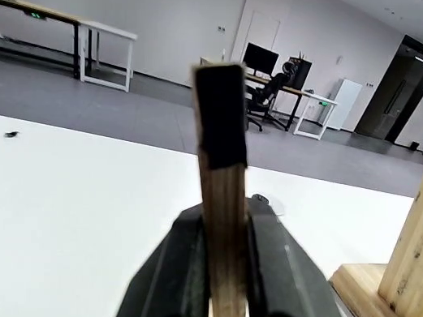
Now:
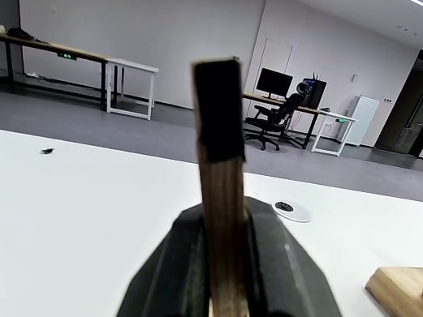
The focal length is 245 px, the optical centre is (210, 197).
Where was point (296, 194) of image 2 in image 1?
[273, 186]
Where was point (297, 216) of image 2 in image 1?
hidden
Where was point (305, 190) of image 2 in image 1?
[282, 181]
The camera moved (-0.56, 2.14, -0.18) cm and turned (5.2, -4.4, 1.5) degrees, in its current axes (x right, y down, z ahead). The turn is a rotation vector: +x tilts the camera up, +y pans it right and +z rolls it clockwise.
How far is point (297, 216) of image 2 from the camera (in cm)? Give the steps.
In image 1: hidden, so can't triangulate
Depth by eye ≈ 37.8 cm
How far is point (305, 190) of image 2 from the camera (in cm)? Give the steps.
In image 1: (282, 181)
Lens distortion: small
With the camera's turn undone = (282, 181) rotated by (-5.2, 4.4, -1.5) degrees = (303, 201)
Shift in y = 201 - 190 = 11 px
Pixels from centre = 201 - 197 = 4 px
Depth = (focal length * move down - pixels from centre * move ahead) / shift = (245 * 2.14 - 4 * (-0.18)) / 11 = (524.3 - (-0.72)) / 11 = 525.02 / 11 = 47.7 cm
